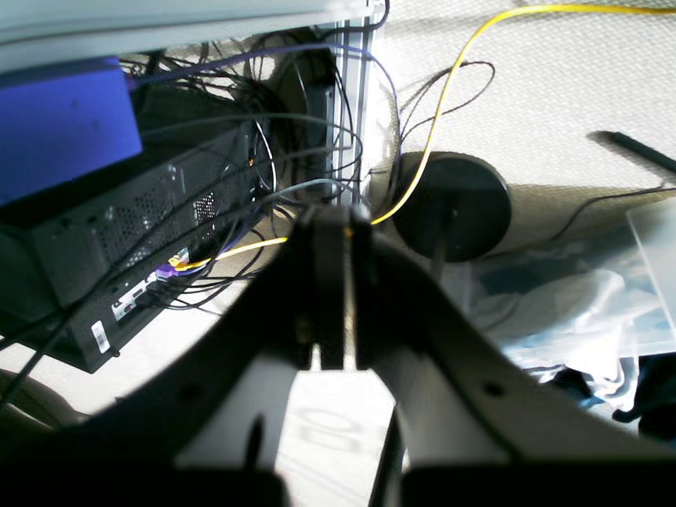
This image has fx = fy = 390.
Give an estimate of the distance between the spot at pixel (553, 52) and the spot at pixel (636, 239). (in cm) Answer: About 28.5 centimetres.
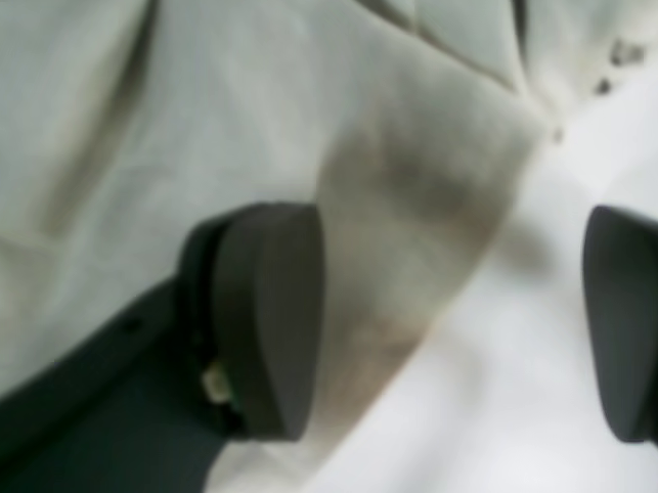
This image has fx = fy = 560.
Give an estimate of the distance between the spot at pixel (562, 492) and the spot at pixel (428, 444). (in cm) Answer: About 3.6 centimetres.
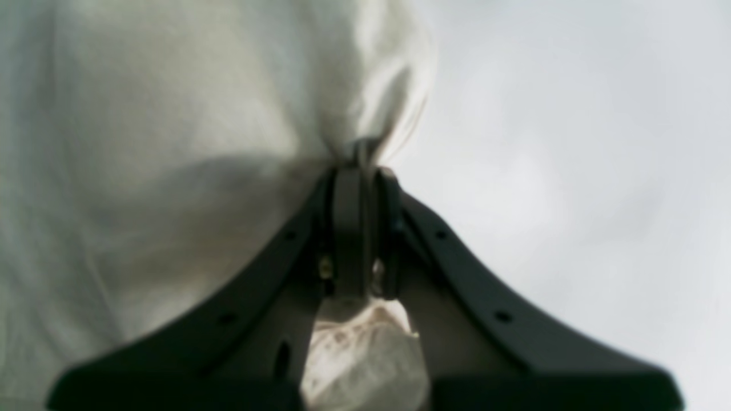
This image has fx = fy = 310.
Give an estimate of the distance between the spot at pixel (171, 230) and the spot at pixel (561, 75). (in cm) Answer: About 15.3 centimetres.
